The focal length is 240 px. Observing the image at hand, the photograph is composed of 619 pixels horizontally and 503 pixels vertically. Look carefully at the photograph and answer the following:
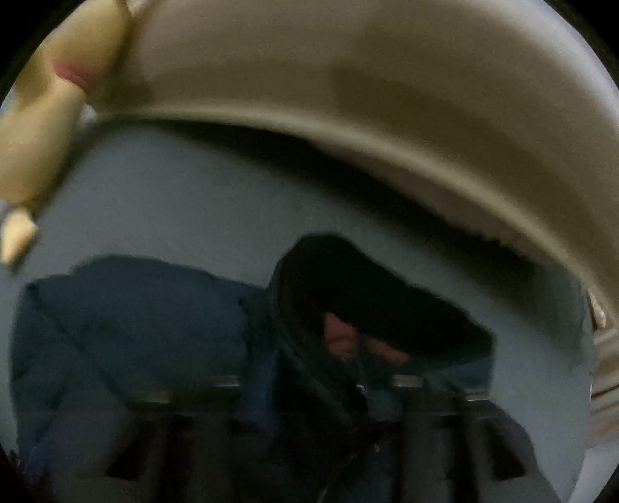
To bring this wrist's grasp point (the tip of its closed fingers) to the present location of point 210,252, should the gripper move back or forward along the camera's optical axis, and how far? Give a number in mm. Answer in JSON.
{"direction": "forward", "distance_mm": 34}

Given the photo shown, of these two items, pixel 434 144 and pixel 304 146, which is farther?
pixel 304 146

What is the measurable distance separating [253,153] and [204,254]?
128 millimetres

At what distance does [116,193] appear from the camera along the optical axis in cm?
16.4

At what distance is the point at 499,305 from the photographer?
0.702ft

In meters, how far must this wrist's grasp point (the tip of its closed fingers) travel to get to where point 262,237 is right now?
0.089

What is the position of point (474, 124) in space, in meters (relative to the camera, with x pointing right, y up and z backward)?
(0.115, 0.103, -0.115)

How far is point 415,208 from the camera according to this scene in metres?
0.243

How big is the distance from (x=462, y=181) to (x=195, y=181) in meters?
0.233

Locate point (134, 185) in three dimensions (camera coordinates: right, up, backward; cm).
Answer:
(-17.6, 8.2, -17.3)

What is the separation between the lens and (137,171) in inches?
7.14

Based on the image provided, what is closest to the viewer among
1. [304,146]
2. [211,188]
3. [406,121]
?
[406,121]

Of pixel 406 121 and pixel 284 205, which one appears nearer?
pixel 406 121

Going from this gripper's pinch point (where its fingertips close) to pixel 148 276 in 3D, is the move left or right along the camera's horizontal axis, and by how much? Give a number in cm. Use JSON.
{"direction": "left", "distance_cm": 12.3}

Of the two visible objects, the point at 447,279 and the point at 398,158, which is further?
the point at 447,279

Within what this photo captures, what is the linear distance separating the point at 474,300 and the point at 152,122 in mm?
460

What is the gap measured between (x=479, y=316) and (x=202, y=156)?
13.17 inches

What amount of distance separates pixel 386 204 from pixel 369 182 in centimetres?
3.1

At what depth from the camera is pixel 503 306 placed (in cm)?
21.5

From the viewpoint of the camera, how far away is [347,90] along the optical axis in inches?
5.31

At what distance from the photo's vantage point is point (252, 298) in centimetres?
15.0

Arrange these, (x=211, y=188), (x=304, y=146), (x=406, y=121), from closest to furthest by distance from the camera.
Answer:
(x=406, y=121), (x=211, y=188), (x=304, y=146)

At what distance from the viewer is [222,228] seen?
0.175 m

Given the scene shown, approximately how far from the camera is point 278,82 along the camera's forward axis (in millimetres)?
144

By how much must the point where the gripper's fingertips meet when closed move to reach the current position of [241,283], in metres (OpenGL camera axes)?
(-0.050, 0.026, -0.029)

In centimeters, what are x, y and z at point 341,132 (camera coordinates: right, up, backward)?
(2.2, 10.8, -16.4)

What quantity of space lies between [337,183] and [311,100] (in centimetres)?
9.4
